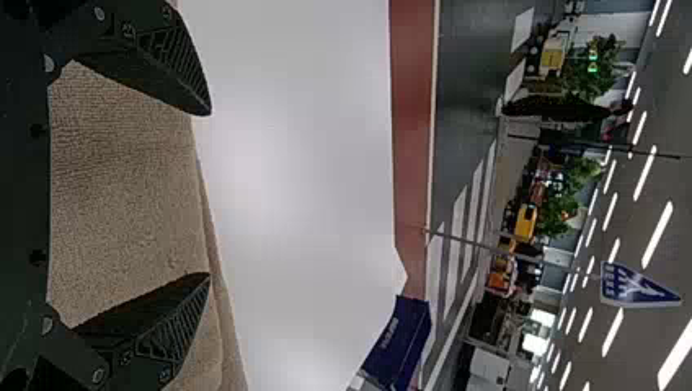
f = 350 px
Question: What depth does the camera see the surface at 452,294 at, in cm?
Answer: 562.3 centimeters from the camera.

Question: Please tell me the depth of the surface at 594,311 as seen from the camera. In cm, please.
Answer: I'd say 671.5 centimeters.

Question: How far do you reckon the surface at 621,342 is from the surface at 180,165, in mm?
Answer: Looks like 7163 millimeters.

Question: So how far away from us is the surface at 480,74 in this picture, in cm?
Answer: Its depth is about 437.1 centimeters.

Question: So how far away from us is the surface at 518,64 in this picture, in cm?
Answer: It's roughly 657.7 centimeters from the lens.

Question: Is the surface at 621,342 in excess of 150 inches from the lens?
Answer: yes

